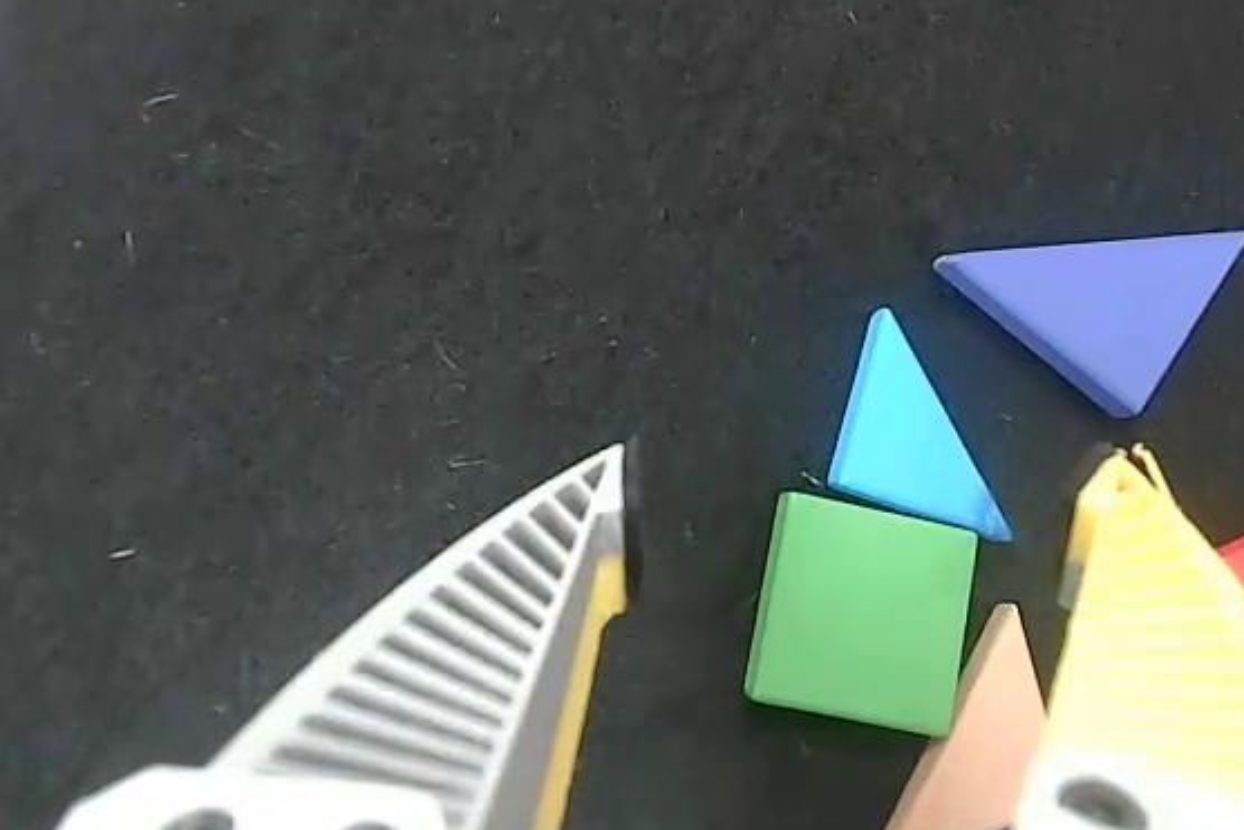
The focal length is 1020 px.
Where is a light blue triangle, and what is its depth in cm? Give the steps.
Location: (905, 432)
Edge pixels: (827, 487), (953, 419)
Apparent size = sqrt((953 - 827)**2 + (487 - 419)**2) = 143 px
Physical size ~ 2.6 cm
Distance from the camera = focal length * physical size / apparent size = 1020 * 2.6 / 143 = 18.5 cm
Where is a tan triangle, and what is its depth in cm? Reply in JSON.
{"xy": [969, 734], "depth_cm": 17.3}
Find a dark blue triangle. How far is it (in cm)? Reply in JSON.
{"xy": [1101, 309], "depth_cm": 19.5}
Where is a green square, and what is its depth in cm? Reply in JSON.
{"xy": [862, 607], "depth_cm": 17.3}
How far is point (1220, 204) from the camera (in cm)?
21.3
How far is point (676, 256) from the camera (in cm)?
18.9
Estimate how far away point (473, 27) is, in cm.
19.1
